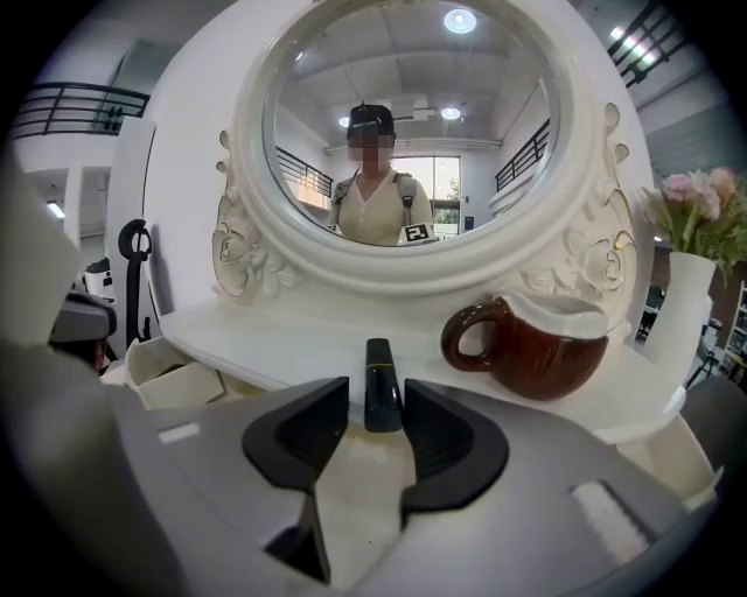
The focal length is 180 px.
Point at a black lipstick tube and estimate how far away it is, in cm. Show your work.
Position in the image: (383, 385)
Edge pixels: (365, 385), (397, 385)
Size in pixels = 397 − 365 = 32 px
Actual size ≈ 1.9 cm
Distance = focal length × actual size / size in pixels = 180 × 1.9 / 32 = 10.7 cm
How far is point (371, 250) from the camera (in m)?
0.180
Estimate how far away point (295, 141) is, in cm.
228.2
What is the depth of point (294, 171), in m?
2.401
